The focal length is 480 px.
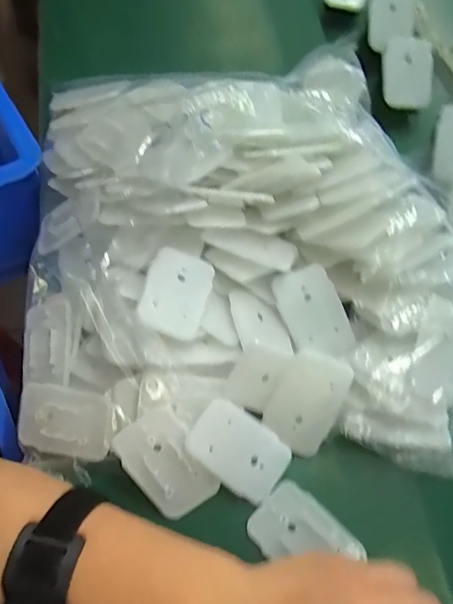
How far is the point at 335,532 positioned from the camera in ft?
0.958

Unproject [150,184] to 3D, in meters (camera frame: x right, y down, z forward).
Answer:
(-0.055, -0.083, 0.347)

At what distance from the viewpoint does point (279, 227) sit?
364 millimetres

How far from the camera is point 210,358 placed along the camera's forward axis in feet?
1.016

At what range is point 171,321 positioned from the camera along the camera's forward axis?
1.007ft

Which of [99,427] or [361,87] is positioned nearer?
[99,427]

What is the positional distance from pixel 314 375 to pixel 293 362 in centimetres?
1.6

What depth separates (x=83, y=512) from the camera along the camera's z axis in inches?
9.80

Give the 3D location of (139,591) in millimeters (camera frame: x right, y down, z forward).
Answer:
(-44, 146, 225)

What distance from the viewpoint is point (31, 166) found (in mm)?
394

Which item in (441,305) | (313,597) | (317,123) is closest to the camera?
(313,597)

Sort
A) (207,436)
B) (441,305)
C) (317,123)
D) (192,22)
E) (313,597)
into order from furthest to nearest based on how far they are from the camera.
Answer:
(192,22)
(317,123)
(441,305)
(207,436)
(313,597)

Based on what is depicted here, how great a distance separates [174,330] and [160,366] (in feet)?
0.086

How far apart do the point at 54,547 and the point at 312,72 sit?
391 mm

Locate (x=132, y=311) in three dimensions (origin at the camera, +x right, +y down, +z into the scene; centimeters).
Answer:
(-6.2, 0.7, 30.7)

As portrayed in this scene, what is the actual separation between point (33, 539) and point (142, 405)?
3.77 inches

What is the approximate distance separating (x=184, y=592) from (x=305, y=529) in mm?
98

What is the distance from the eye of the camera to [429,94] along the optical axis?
462 mm

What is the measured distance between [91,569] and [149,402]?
0.322 feet

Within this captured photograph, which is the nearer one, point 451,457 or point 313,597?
point 313,597

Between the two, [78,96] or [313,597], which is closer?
[313,597]

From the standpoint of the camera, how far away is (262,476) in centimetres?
30.2

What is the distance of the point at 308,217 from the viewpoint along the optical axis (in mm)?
358
